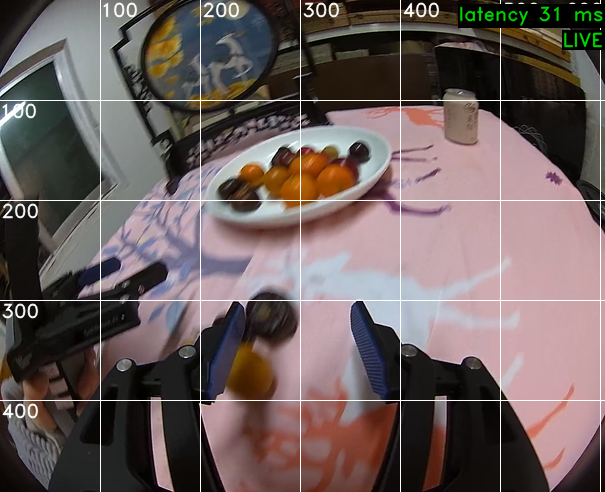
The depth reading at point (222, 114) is 116.1 centimetres.
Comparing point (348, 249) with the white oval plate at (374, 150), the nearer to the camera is point (348, 249).
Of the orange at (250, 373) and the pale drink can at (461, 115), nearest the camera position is the orange.
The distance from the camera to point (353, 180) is 22.5 centimetres.
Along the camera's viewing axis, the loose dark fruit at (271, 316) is 15.8 centimetres out.
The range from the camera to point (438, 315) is 13.8 centimetres.
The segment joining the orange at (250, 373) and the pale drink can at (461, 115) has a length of 42.5 centimetres.
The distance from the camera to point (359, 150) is 28.6 centimetres.
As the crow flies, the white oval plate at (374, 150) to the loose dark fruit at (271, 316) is 25.6 centimetres.
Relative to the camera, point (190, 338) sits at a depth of 18.1 centimetres.
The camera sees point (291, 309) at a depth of 16.2 centimetres.
